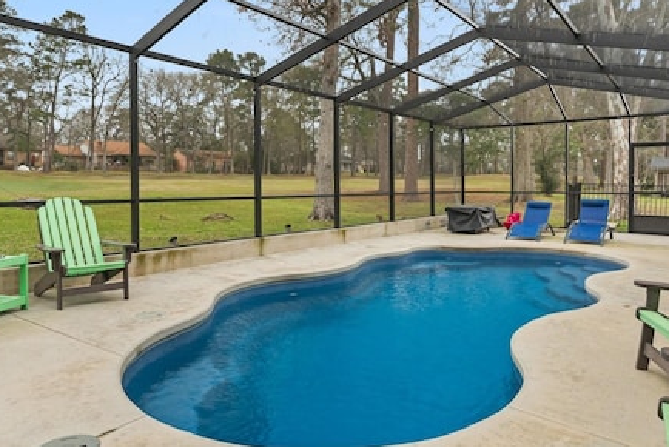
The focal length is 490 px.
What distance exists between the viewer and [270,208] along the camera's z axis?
13.5 metres

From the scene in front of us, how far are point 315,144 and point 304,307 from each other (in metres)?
6.94

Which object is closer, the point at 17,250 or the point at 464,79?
the point at 17,250

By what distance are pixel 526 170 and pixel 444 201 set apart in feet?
14.2

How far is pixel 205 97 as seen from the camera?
34.8 feet

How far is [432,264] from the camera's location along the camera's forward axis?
29.4 ft

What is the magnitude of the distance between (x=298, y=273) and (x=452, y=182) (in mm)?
8303

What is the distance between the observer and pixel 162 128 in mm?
9909

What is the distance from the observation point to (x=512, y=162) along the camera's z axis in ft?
41.5

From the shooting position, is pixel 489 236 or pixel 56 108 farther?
pixel 489 236

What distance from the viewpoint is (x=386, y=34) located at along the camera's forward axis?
40.3 ft

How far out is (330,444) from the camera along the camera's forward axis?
298 centimetres

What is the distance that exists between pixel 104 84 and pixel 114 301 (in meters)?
5.69

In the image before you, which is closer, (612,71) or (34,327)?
(34,327)

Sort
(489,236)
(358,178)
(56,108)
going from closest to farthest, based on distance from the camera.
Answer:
(56,108)
(489,236)
(358,178)

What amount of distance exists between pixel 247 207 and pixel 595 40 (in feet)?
28.2

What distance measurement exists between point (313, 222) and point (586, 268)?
5961 millimetres

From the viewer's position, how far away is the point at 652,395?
2.89 meters

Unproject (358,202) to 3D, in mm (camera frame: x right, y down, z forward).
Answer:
(719, -666, 15176)

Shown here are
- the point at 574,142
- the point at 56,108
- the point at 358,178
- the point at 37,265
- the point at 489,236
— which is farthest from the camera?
the point at 574,142

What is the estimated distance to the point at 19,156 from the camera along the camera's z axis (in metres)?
8.40

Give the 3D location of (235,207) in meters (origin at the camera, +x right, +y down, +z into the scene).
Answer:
(-2.49, -0.42, 12.28)

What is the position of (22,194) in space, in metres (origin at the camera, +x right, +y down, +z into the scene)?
(-5.42, -0.51, 8.45)
